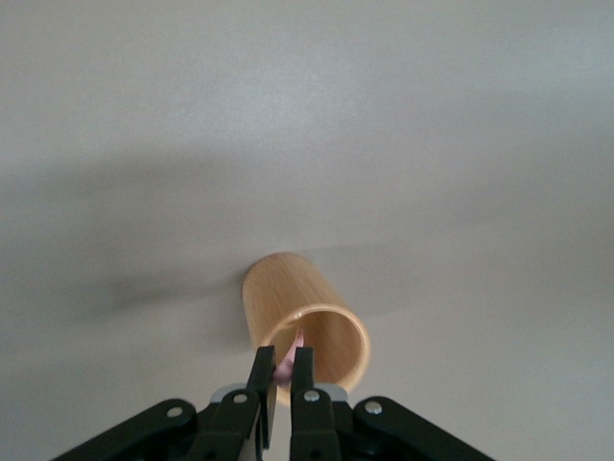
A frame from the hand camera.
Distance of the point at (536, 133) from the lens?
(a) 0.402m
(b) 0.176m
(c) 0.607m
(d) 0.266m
a
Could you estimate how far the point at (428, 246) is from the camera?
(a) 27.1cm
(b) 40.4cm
b
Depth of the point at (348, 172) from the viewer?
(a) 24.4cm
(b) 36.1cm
b
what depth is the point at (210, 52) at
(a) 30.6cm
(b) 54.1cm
a
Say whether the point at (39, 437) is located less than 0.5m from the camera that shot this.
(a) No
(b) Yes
b
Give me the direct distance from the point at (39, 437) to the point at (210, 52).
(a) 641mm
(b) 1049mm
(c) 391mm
c
